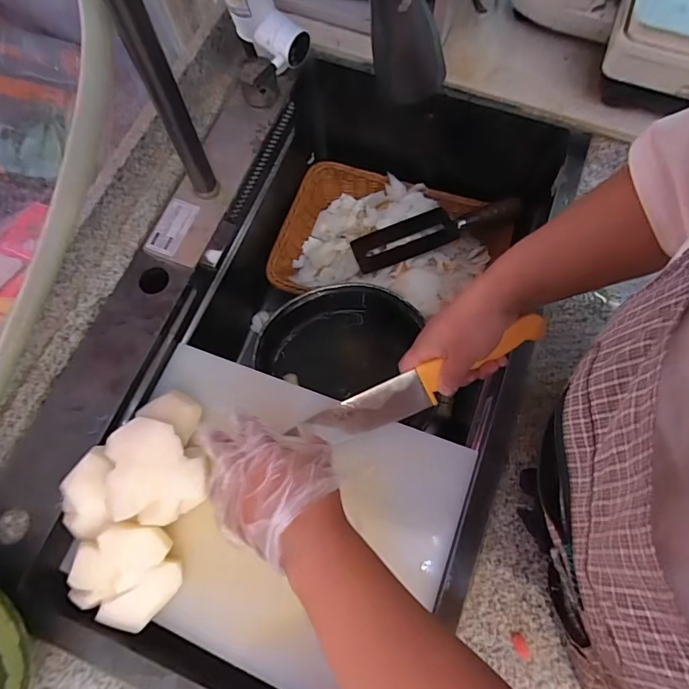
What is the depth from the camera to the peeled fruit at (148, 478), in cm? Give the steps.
Edges: (155, 419), (155, 526)
Actual size parallel to the image plane ≈ 10.6 cm
Apparent size = 526 - 419 = 107 px
Focal length ≈ 450 px
Depth = focal length · actual size / apparent size = 450 · 10.6 / 107 = 44.6 cm
